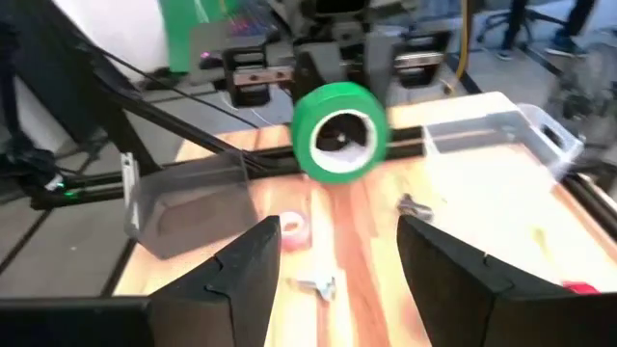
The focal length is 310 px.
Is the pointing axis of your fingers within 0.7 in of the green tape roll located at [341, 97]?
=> no
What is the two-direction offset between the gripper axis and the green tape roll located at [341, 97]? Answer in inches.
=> right 0.2 in, up 1.4 in
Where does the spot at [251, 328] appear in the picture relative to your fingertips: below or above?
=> below
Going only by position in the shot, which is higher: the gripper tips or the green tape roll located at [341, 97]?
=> the green tape roll located at [341, 97]
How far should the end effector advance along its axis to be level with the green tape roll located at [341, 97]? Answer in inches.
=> 3.4 in
